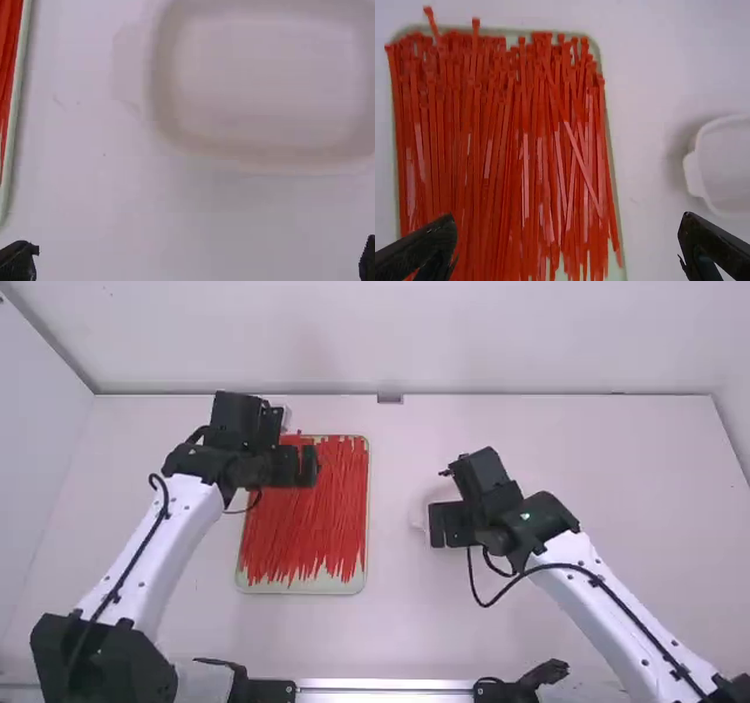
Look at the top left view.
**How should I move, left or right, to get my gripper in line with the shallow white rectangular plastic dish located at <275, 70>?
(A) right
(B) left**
A

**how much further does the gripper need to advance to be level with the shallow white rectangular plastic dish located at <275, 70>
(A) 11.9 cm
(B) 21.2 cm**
B

